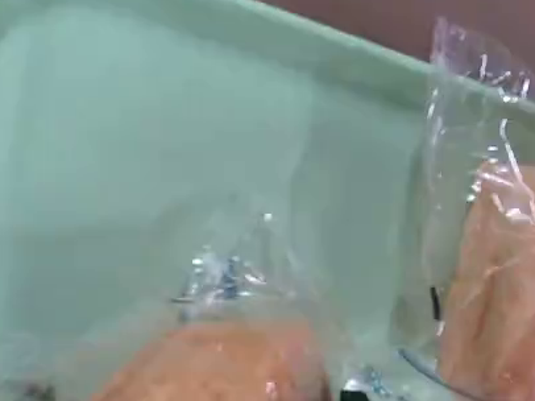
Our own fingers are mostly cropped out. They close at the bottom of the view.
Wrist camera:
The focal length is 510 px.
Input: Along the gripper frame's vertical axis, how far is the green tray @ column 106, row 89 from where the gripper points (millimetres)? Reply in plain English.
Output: Viewed through the wrist-mounted camera, the green tray @ column 106, row 89 is displaced vertically from the gripper's boresight by 93 millimeters up.
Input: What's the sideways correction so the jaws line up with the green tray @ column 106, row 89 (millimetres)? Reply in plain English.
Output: To be in line with the green tray @ column 106, row 89, the fingertips should slide 27 millimeters to the left.
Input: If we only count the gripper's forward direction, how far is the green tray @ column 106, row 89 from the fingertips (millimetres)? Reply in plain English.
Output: Looking down the gripper's axis, the fingertips are behind the green tray @ column 106, row 89 by 6 millimeters.
